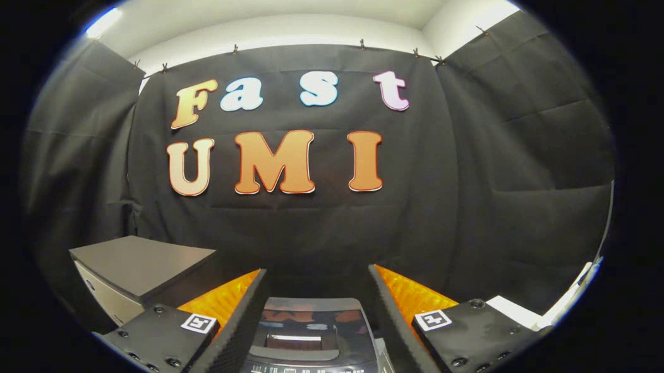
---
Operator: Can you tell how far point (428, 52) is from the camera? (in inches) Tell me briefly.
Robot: Looks like 43.7 in.
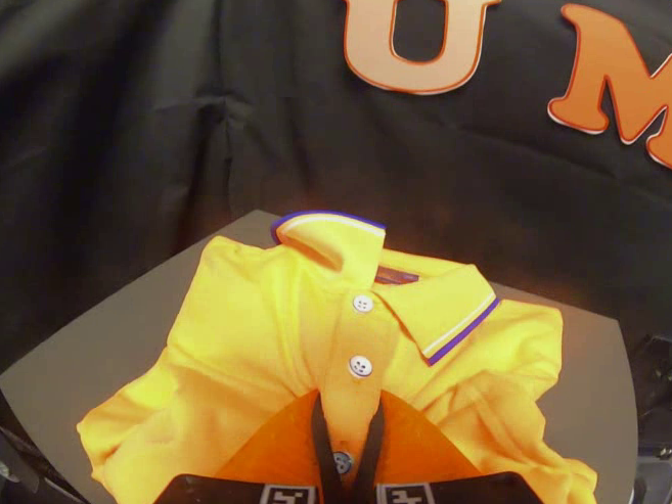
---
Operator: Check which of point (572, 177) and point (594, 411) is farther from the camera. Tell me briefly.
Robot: Point (572, 177) is farther.
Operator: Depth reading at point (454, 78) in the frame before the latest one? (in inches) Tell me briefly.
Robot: Roughly 39.8 in.
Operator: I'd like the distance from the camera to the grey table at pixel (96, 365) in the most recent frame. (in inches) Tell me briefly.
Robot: About 8.3 in.
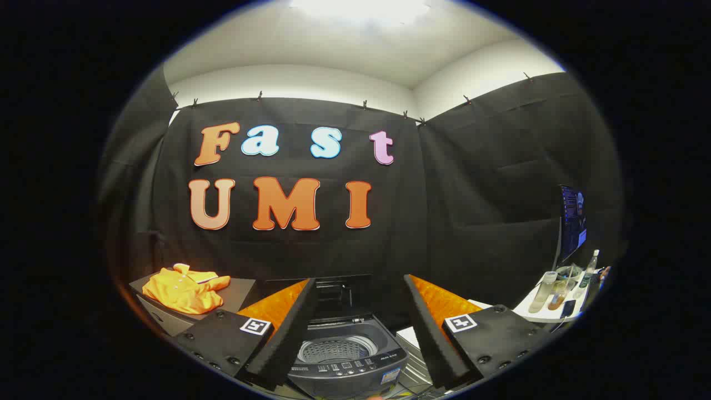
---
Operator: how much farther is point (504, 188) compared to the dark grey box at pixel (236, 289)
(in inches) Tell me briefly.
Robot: Estimated 20.6 in.
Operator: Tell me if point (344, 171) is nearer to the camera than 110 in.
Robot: Yes
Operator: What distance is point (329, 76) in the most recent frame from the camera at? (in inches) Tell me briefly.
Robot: That's 62.5 in.
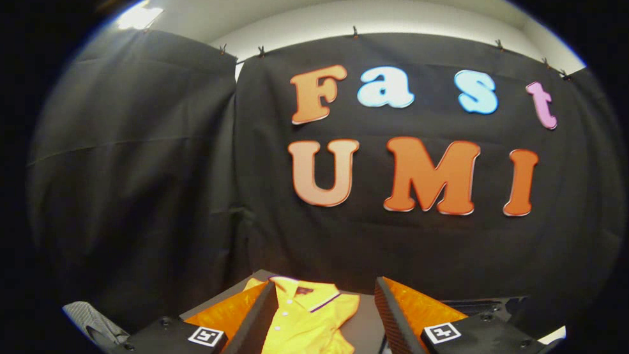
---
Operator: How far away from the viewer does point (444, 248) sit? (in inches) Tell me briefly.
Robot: Estimated at 29.8 in.
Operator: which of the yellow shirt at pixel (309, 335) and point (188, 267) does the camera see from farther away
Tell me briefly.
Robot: Looks like point (188, 267).
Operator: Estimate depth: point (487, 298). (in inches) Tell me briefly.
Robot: Approximately 24.1 in.
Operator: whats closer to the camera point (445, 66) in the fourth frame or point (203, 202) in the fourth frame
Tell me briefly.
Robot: The closer one is point (445, 66) in the fourth frame.
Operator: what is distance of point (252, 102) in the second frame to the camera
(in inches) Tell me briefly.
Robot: Somewhere near 32.4 in.
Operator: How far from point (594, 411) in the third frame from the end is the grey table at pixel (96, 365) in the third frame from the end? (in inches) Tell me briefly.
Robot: approx 15.9 in
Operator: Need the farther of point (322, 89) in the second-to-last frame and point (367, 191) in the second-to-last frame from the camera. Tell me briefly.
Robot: Point (322, 89) in the second-to-last frame.
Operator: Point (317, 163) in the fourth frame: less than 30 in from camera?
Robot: No
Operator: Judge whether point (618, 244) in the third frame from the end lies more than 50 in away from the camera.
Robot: No
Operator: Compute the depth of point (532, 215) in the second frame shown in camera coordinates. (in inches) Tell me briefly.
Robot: Roughly 25.5 in from the viewpoint.
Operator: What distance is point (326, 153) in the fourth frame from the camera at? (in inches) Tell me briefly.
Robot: 39.5 in from the camera.
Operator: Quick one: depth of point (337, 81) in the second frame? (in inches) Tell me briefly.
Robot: Around 27.4 in.
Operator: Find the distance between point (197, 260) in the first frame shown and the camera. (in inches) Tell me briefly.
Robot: Close to 15.0 in.
